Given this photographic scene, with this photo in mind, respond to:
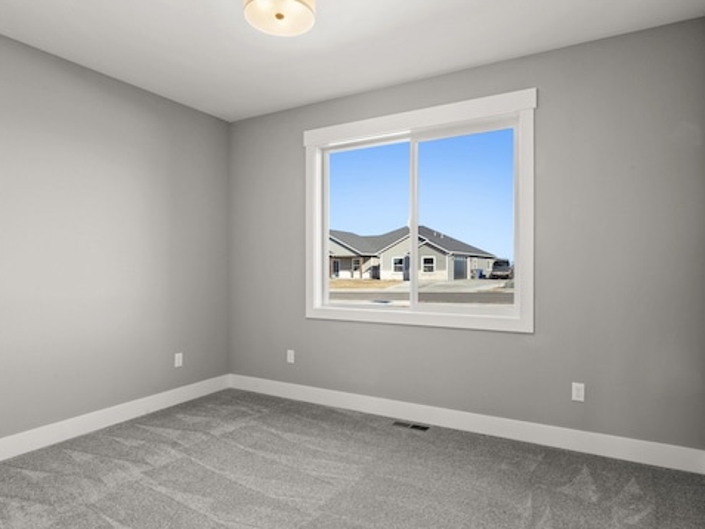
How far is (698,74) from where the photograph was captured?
8.59 ft

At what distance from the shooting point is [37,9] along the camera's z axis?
8.54 ft

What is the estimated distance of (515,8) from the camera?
255 cm

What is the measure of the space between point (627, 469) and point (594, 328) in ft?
2.66

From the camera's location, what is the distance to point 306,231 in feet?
13.5

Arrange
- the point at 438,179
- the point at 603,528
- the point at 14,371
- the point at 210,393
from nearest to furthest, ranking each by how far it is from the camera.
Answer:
the point at 603,528 → the point at 14,371 → the point at 438,179 → the point at 210,393

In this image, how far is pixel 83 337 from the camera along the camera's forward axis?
132 inches

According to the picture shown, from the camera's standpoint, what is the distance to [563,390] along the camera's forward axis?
3.01 metres

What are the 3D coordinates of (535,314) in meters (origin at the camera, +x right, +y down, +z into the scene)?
(1.22, 0.33, 3.11)

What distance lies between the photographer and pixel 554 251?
304 centimetres

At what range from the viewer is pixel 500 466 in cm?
276

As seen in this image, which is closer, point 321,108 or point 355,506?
point 355,506

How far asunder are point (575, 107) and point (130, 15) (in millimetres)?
2735

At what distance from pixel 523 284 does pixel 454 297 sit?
0.59 metres

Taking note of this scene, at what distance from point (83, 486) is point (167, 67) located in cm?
271

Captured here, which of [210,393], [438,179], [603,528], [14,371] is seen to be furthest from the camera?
[210,393]

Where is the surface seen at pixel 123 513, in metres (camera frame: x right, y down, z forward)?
(-1.09, 1.18, 2.26)

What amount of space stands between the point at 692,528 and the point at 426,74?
308 centimetres

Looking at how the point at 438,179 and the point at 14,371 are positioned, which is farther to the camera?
the point at 438,179

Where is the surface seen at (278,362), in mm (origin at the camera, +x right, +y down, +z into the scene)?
(-665, 887, 4251)

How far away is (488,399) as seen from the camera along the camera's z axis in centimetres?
327

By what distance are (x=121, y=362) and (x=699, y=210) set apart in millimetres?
3990

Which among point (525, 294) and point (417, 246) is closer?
point (525, 294)
